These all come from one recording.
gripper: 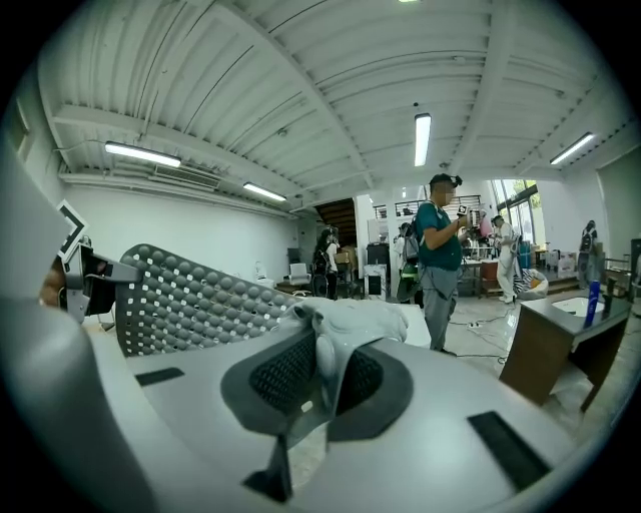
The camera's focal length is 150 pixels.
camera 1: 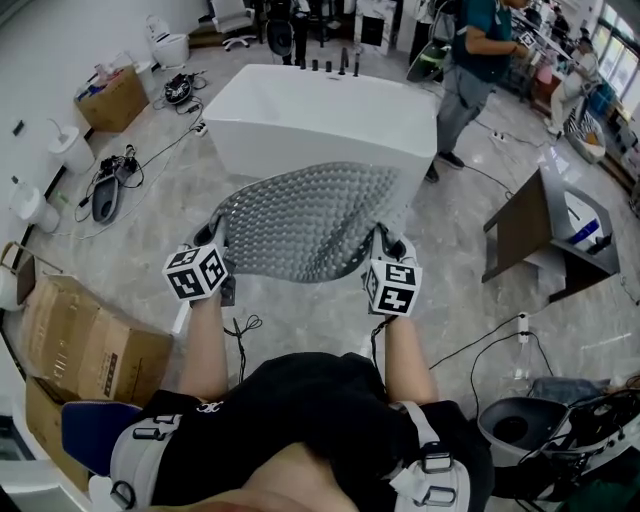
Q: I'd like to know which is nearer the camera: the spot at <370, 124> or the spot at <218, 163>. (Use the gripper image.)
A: the spot at <370, 124>
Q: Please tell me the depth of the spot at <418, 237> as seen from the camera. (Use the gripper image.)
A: 115 centimetres
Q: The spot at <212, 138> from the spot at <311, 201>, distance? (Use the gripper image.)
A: 303 centimetres
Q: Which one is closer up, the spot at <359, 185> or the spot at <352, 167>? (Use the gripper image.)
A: the spot at <352, 167>
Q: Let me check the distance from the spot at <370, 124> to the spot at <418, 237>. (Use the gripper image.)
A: 175 centimetres
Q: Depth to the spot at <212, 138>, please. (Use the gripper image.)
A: 158 centimetres
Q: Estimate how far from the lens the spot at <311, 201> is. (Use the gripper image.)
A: 430 centimetres
